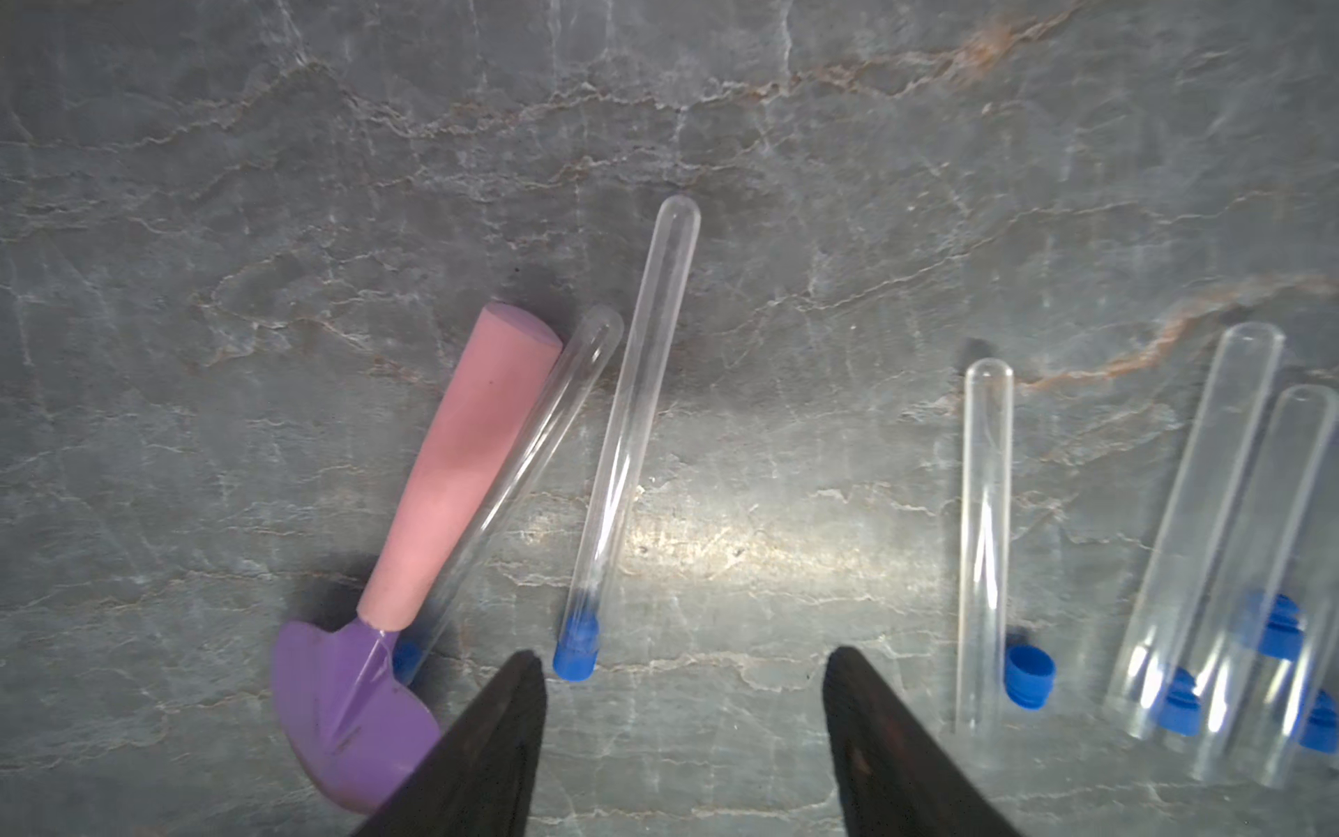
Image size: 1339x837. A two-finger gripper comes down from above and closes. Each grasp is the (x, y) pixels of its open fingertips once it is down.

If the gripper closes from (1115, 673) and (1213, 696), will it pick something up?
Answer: Yes

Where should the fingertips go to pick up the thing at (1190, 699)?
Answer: [[1117, 691], [1202, 691]]

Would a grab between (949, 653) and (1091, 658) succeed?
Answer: Yes

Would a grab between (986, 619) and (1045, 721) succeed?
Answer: Yes

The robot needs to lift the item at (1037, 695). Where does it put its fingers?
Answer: [[974, 664], [1058, 674]]

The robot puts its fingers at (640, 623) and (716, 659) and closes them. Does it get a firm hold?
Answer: No

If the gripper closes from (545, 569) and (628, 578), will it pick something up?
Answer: No

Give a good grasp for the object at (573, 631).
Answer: [[531, 624], [628, 647]]

